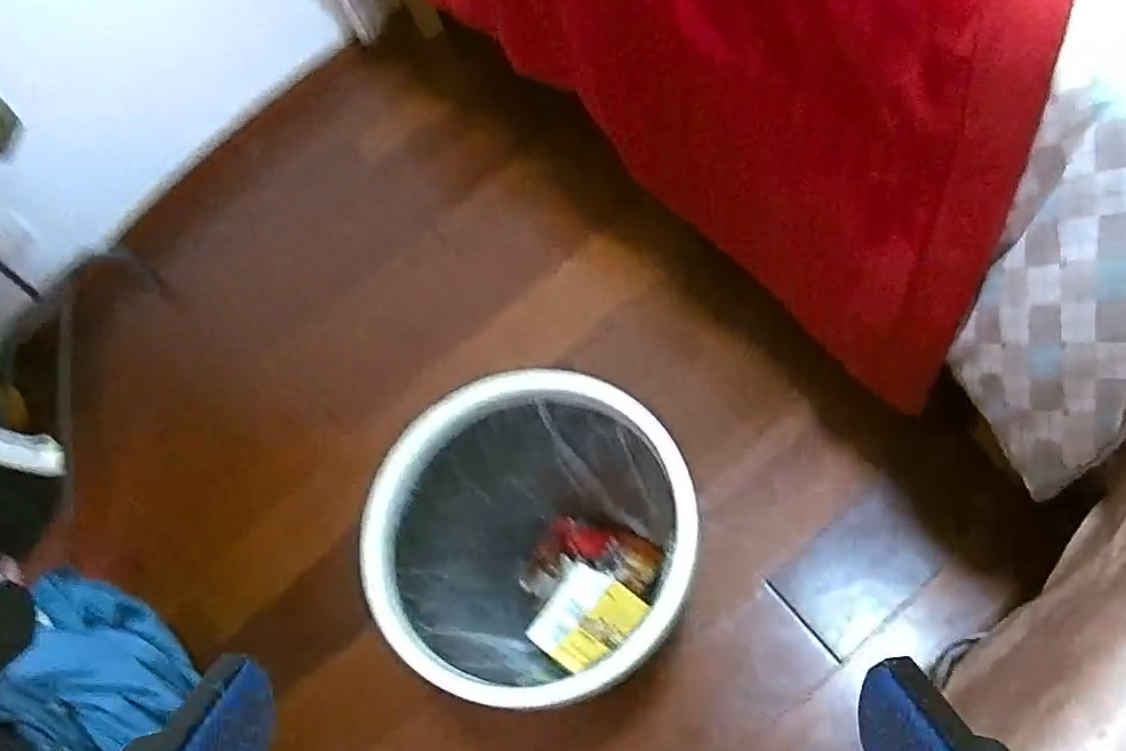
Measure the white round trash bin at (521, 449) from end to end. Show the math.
Actual size ≈ 25.1 cm
Endpoints: (518, 709), (541, 369)
Size in the image = √((541 − 518)² + (709 − 369)²) = 341 px
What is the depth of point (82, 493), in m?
1.068
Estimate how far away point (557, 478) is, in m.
0.648
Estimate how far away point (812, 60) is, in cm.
43.6
